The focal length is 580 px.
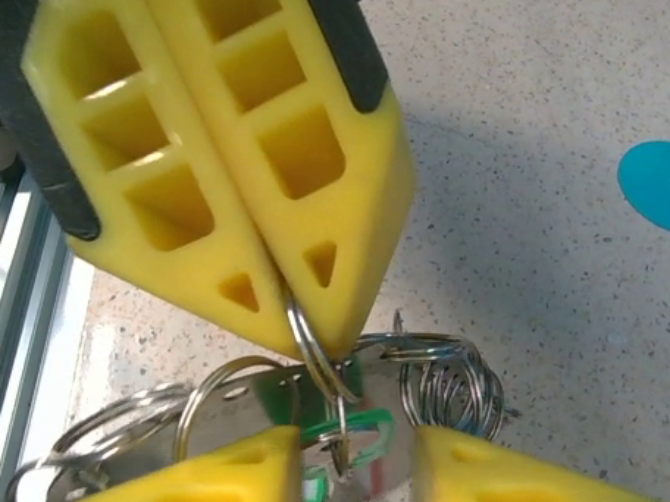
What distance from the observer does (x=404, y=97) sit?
0.392 metres

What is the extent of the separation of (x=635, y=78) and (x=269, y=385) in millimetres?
404

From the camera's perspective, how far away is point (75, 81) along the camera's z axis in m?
0.082

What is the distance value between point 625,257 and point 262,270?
305 millimetres

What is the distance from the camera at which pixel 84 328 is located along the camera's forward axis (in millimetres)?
300

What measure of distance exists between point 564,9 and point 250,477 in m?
0.478

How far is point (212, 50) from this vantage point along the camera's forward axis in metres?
0.078

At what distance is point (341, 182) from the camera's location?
8.0 cm

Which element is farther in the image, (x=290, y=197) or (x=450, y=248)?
(x=450, y=248)

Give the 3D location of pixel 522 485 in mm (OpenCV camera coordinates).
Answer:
(23, 29, 70)

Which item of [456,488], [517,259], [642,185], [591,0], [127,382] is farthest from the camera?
[591,0]

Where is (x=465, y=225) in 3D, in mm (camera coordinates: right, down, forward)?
(77, -15, 338)

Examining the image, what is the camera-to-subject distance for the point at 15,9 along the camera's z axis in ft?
0.263

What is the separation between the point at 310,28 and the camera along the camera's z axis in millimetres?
77

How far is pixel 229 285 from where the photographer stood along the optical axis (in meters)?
0.083

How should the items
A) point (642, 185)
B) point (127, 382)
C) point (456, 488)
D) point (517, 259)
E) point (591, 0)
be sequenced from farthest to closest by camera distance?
1. point (591, 0)
2. point (642, 185)
3. point (517, 259)
4. point (127, 382)
5. point (456, 488)

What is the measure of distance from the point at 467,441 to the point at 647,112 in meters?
0.388

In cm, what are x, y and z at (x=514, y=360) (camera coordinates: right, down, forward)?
(9.3, 5.6, 29.5)

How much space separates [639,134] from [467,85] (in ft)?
0.394

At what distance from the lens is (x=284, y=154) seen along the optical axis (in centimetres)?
8.3

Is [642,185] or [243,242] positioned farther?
[642,185]

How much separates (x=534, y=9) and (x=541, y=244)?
224 mm

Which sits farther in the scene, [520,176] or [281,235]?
[520,176]
